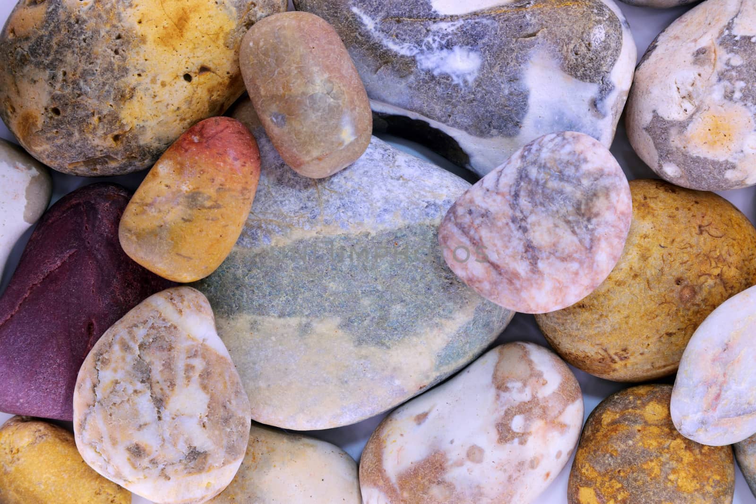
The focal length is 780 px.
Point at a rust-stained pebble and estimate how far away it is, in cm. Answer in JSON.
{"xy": [307, 92], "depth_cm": 13.9}
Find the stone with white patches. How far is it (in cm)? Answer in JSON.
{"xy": [345, 290], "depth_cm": 15.6}
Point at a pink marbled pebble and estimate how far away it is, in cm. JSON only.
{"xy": [541, 225], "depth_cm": 14.1}
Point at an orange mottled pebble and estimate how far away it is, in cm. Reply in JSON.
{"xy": [193, 201], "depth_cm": 14.2}
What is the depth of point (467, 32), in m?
0.15
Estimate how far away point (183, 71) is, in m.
0.14
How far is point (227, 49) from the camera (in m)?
0.15
